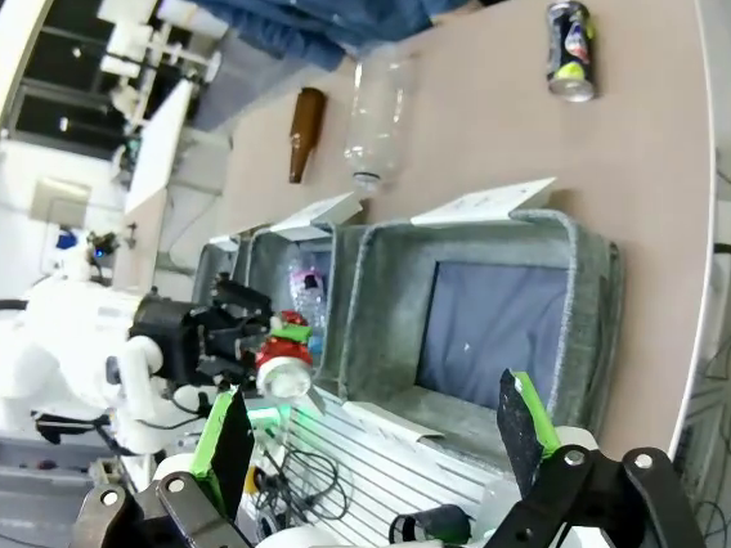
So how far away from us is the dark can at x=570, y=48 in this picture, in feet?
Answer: Estimated at 1.4 ft.
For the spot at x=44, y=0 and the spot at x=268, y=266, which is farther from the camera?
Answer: The spot at x=44, y=0 is more distant.
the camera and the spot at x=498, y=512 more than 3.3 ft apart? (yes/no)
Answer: no
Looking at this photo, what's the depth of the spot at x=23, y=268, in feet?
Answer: 14.7 ft, roughly.
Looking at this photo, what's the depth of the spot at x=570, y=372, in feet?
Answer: Around 1.1 ft.
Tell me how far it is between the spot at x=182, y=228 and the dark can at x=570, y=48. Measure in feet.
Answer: They're about 7.4 ft apart.
